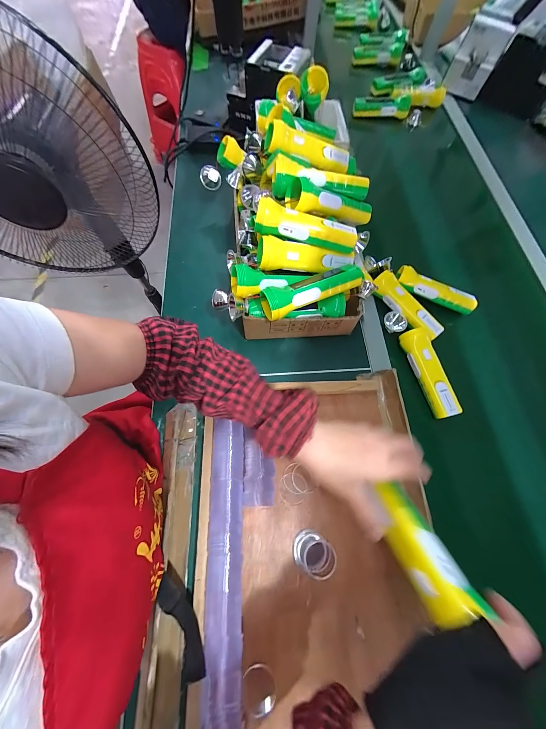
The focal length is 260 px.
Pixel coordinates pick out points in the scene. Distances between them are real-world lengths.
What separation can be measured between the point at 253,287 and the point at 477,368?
1.157 m

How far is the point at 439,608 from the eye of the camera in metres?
0.239

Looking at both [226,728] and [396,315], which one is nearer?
[226,728]

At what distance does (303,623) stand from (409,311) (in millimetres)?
532

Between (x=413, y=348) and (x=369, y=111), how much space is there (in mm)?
829

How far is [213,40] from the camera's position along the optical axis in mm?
881

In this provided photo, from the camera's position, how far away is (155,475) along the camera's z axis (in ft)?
1.061

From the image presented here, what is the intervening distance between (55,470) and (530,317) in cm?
150.8

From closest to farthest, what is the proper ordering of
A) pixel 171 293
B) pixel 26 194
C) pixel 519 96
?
1. pixel 26 194
2. pixel 171 293
3. pixel 519 96

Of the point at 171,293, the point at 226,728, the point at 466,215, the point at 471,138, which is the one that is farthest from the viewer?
the point at 466,215

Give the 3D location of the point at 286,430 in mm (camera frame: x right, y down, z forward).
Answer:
(14, 68, 268)

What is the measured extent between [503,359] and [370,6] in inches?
59.65

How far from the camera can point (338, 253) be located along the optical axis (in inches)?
17.06

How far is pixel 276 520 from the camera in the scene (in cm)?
39.1

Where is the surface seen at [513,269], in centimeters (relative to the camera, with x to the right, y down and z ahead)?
(97.0, -38.2, 104.5)

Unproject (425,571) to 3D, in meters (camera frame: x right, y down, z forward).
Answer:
(0.149, 0.201, 0.252)

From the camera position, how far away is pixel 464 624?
0.212 meters

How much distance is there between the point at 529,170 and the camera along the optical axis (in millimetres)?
880

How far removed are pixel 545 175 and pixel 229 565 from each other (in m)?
1.401

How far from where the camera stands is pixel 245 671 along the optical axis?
323 mm

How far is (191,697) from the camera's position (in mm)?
304

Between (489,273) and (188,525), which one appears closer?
(188,525)

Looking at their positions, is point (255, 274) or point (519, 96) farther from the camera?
point (519, 96)
